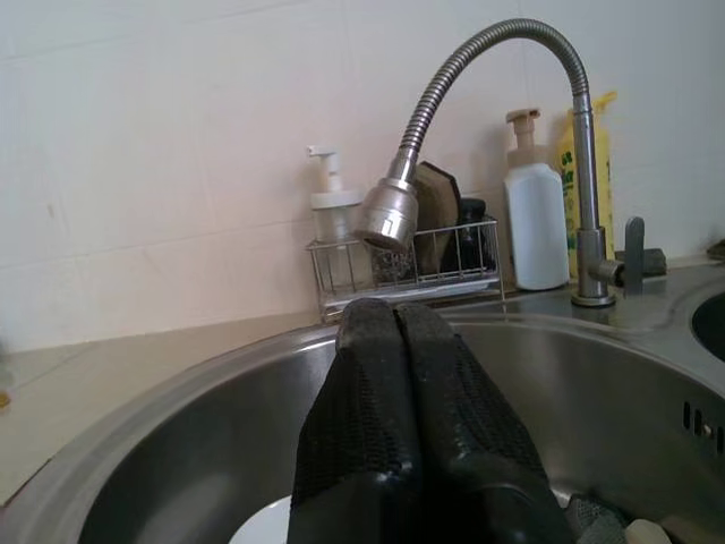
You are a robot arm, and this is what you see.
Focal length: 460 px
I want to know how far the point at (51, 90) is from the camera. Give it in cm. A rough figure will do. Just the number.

53

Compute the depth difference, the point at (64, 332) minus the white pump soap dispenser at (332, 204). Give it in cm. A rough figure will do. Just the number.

10

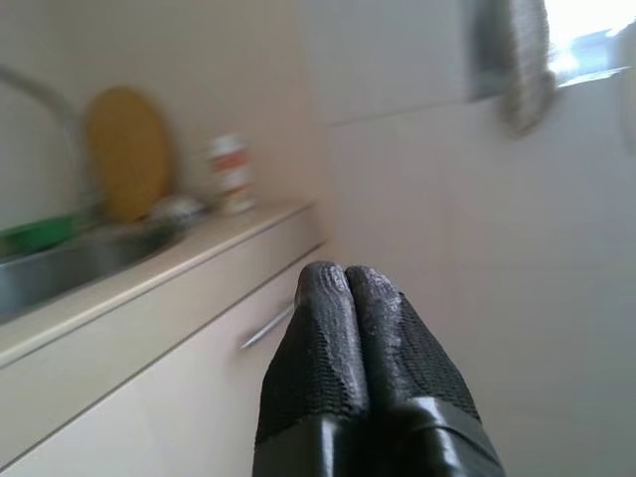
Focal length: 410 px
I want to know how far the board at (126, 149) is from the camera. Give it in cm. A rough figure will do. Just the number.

87

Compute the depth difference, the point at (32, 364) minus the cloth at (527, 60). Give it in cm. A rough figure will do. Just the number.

-18

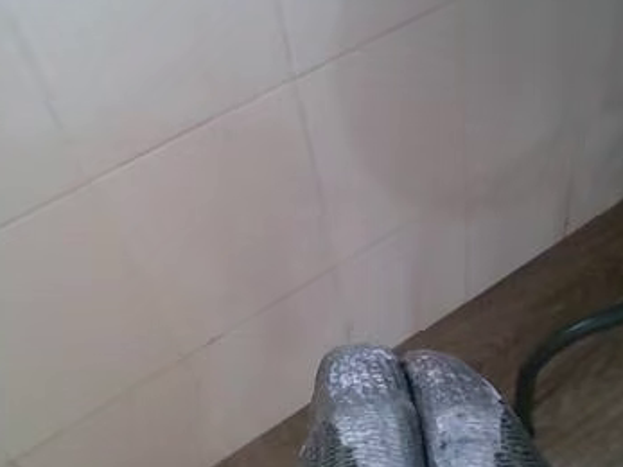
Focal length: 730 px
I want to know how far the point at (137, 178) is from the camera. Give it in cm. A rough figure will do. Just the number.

62

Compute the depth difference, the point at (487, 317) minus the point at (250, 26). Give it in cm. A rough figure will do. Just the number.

37

